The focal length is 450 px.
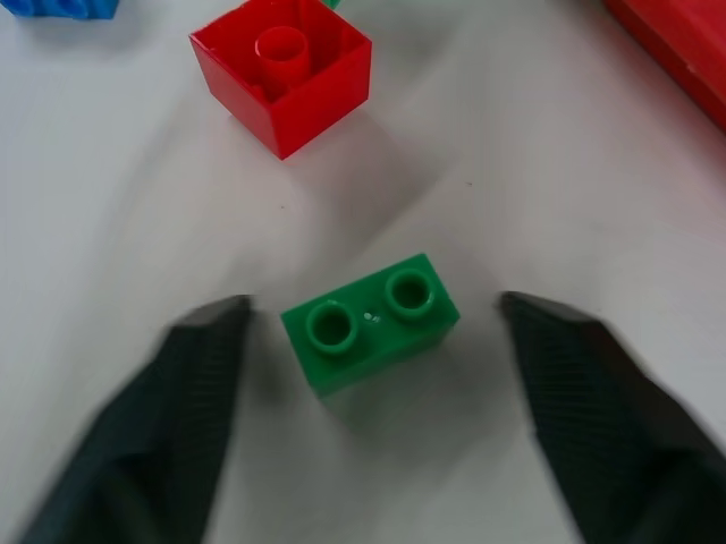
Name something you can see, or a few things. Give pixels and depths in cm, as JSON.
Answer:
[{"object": "small green block", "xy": [368, 320], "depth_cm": 9.3}]

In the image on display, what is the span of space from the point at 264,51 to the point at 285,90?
0.011 metres

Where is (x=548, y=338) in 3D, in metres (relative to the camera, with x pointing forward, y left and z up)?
(0.083, -0.036, -0.012)

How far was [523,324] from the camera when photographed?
9.3cm

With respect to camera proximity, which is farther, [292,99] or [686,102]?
[686,102]

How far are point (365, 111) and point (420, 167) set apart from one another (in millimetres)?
26

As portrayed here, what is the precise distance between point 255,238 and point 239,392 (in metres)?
0.042

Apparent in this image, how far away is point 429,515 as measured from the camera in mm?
98

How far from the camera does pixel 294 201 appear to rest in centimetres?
12.9

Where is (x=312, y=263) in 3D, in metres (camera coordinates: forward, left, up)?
(0.121, 0.012, 0.002)

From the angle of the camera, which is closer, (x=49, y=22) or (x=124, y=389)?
(x=124, y=389)

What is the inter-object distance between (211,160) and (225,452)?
0.282 ft

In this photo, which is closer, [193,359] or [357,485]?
[193,359]

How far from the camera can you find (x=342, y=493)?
3.94 inches

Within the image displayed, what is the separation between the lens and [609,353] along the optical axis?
7.0 centimetres

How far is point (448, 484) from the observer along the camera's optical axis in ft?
0.329

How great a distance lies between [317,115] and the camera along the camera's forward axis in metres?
0.123

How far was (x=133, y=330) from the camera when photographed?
114 millimetres
